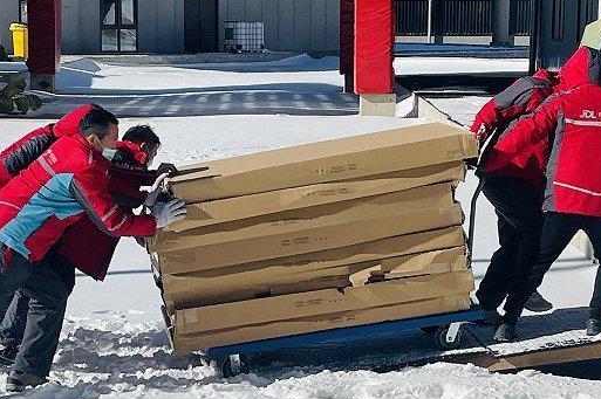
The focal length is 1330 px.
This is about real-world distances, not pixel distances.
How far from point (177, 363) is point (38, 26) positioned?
67.6 ft

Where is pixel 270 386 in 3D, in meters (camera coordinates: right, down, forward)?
(-0.15, 0.94, 6.63)

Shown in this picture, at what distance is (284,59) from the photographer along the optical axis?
41597 millimetres

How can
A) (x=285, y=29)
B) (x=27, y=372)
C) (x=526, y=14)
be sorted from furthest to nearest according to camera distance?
(x=526, y=14) > (x=285, y=29) > (x=27, y=372)

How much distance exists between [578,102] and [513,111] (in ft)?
1.22

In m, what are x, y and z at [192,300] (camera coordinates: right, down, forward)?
(-0.57, 0.53, 7.01)

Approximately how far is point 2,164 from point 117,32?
35564 millimetres

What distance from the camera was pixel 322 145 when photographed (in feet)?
25.1

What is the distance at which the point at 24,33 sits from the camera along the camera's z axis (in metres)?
39.5

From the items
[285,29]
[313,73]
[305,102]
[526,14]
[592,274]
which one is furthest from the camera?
[526,14]

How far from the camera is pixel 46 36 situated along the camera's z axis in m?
27.0

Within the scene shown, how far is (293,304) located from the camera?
279 inches

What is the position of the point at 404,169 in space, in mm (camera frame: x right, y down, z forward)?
(553, -162, 7073)

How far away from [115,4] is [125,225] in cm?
3585

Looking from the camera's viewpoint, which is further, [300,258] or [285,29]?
[285,29]

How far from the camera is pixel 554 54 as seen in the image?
2863 cm

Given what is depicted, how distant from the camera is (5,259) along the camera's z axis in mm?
6382

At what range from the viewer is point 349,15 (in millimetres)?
27274

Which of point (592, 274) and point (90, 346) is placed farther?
point (592, 274)

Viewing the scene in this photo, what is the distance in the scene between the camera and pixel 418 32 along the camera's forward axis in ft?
193

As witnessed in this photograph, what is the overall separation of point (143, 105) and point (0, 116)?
10.5ft

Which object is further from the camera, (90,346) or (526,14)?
(526,14)

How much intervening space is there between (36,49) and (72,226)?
20.9m
